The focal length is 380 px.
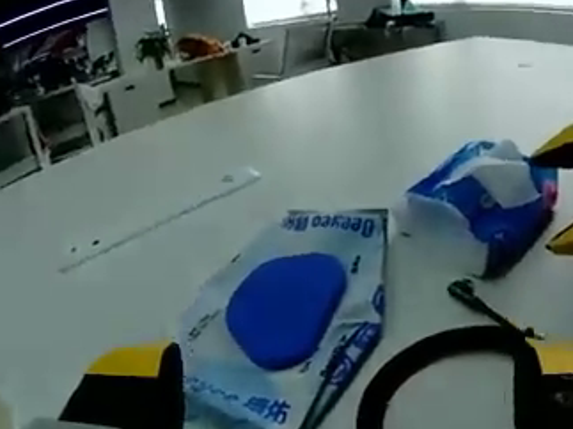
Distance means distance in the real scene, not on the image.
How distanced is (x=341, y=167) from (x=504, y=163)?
25.4 cm

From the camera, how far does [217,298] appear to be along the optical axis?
0.278m

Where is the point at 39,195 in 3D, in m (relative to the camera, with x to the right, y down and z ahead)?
(-0.520, -0.020, 0.657)

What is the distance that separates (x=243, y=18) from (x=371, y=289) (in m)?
4.884

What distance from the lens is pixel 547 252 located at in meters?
0.257

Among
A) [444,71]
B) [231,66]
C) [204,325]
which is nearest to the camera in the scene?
[204,325]

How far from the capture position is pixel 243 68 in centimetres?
335.8

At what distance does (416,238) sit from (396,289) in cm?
5.2

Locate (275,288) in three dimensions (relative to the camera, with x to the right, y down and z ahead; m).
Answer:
(-0.009, 0.055, 0.279)

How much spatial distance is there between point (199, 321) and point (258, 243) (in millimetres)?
99

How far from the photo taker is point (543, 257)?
254 mm

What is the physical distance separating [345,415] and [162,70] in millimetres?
3382

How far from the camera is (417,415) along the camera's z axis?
180 millimetres

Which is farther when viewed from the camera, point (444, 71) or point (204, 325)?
point (444, 71)

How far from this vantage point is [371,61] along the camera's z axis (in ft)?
4.168

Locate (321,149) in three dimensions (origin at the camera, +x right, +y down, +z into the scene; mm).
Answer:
(53, -98, 563)

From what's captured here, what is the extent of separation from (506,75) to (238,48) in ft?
9.767

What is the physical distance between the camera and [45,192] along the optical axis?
26.49 inches

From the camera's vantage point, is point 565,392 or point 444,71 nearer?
point 565,392

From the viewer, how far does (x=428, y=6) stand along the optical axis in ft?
7.512

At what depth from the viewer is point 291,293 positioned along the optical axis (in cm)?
27.2

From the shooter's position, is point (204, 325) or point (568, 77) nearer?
point (204, 325)

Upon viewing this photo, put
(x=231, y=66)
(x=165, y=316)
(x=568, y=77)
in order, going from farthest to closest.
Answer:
(x=231, y=66) → (x=568, y=77) → (x=165, y=316)
